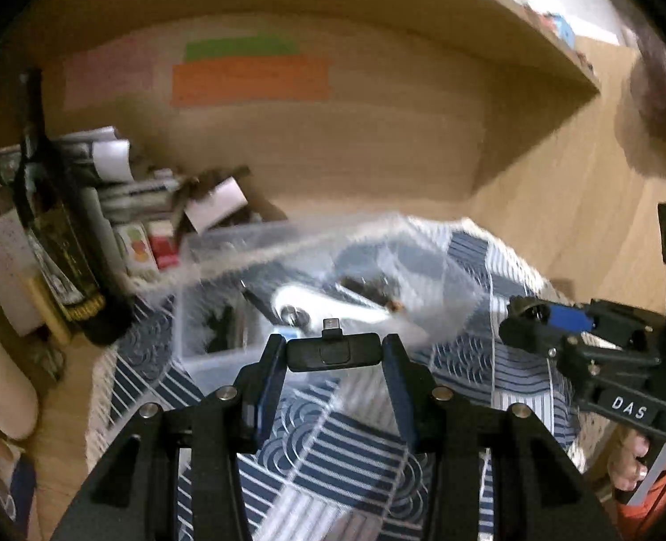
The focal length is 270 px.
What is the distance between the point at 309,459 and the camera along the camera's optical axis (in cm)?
16.4

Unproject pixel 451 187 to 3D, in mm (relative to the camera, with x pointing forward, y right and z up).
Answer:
(467, 224, 159)

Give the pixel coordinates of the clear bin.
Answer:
[228, 270]

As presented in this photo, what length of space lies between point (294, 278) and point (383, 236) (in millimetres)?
129

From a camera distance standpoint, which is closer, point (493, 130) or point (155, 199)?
point (155, 199)

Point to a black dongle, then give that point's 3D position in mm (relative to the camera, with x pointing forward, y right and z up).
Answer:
(334,356), at (116, 1, -38)

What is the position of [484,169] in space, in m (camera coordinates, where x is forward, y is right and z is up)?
(0.436, 0.286, 0.193)

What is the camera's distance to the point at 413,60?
301mm

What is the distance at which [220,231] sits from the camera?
26.0 cm

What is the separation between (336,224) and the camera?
0.320 meters

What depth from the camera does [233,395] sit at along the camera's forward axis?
0.241 feet

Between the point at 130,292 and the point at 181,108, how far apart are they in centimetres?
23.2

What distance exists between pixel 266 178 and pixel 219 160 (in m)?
0.073

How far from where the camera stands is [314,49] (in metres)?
0.265

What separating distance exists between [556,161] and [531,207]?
0.093 meters

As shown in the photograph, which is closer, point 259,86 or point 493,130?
point 259,86

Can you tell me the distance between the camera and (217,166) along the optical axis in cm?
32.5

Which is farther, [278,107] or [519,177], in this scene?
[519,177]

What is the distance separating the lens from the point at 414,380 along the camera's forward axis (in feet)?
0.272
